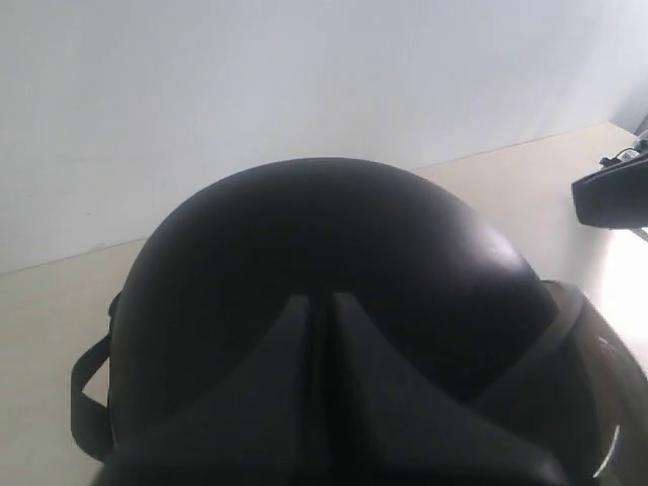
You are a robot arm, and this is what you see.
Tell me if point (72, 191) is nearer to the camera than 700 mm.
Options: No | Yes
Yes
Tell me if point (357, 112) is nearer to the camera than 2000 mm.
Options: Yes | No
Yes
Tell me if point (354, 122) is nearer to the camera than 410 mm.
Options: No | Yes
No
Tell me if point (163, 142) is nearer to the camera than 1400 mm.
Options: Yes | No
Yes
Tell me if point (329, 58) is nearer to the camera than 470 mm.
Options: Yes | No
No
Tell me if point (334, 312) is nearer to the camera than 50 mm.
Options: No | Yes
No
